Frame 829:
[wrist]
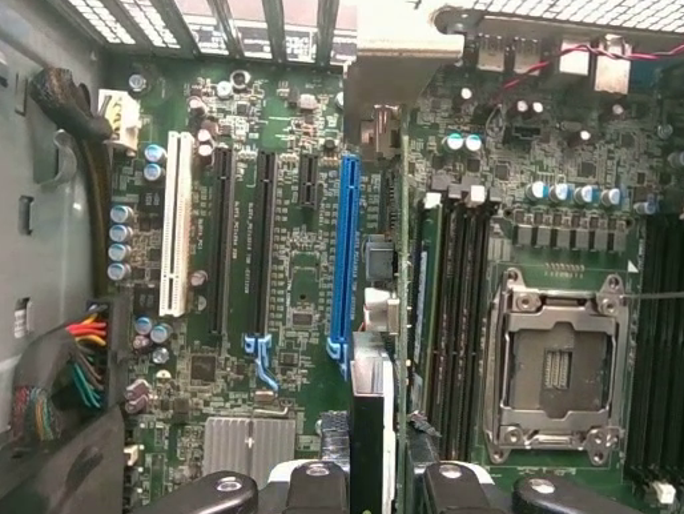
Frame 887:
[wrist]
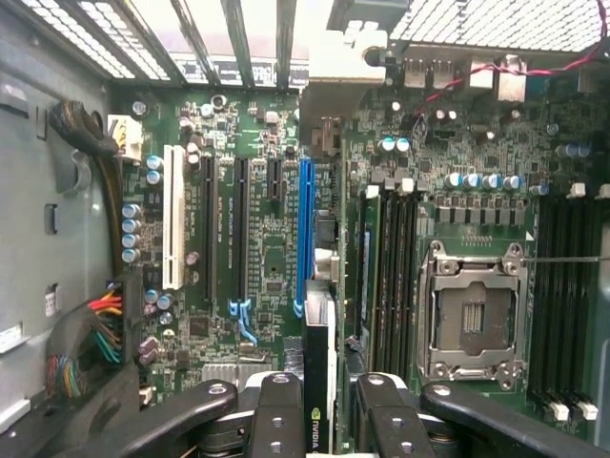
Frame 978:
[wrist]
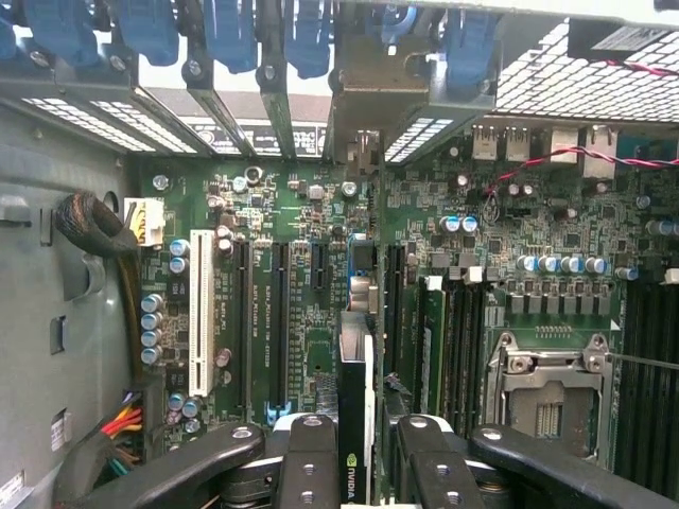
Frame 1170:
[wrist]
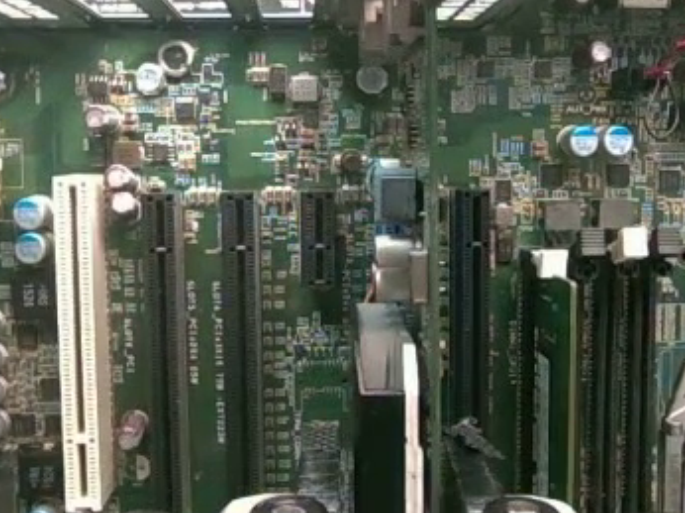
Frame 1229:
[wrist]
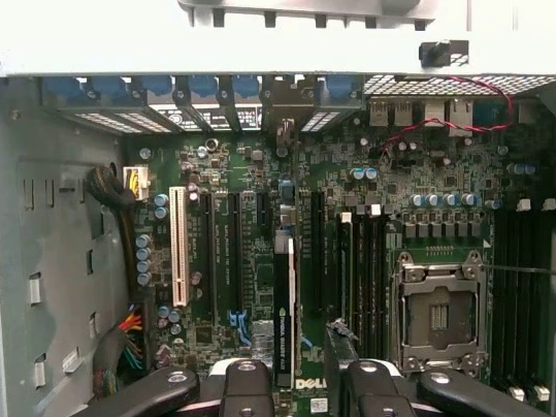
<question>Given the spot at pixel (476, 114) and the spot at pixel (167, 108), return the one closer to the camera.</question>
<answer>It looks like the spot at pixel (167, 108) is nearer.</answer>
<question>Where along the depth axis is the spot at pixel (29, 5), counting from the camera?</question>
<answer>That's 11.7 inches.</answer>
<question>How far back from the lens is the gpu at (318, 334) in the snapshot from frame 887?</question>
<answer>I'd say 5.0 inches.</answer>
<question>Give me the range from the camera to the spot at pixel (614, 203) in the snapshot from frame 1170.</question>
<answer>It's roughly 8.3 inches from the lens.</answer>
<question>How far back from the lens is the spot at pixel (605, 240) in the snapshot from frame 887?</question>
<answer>Somewhere near 10.1 inches.</answer>
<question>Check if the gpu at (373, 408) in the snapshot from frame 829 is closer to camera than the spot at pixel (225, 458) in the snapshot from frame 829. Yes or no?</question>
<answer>yes</answer>
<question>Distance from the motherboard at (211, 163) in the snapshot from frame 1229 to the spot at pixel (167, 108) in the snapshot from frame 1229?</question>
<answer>Somewhere around 3.9 inches.</answer>
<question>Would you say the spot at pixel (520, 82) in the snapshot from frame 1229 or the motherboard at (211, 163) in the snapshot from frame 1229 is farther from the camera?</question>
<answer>The motherboard at (211, 163) in the snapshot from frame 1229 lies farther out.</answer>
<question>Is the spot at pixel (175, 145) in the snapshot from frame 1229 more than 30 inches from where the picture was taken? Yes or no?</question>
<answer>no</answer>
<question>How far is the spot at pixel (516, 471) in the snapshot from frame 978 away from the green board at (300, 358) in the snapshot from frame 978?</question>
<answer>I get 6.1 inches.</answer>
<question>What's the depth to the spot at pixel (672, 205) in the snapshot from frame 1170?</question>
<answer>It's roughly 8.5 inches from the lens.</answer>
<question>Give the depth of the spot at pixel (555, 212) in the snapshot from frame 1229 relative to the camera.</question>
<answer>Somewhere near 12.1 inches.</answer>
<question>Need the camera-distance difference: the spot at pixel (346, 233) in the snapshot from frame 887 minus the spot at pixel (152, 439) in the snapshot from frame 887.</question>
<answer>6.5 inches, approximately.</answer>
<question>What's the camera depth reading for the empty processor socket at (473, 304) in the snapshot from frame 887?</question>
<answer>I'd estimate 9.9 inches.</answer>
